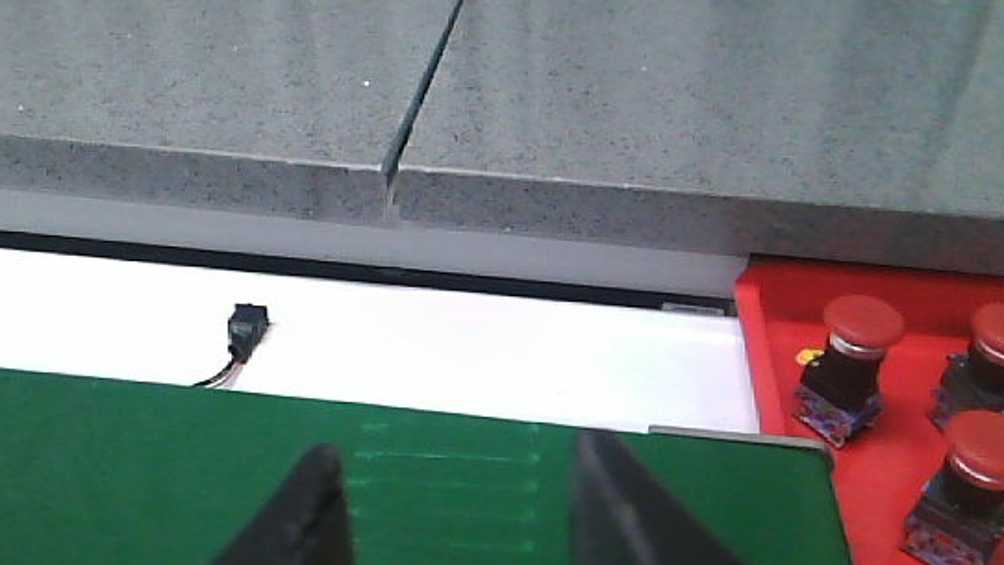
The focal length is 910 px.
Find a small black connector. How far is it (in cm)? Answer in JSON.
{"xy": [251, 317], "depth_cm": 55.6}
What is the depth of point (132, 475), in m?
0.39
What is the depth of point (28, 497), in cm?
37.7
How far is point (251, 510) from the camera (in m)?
0.37
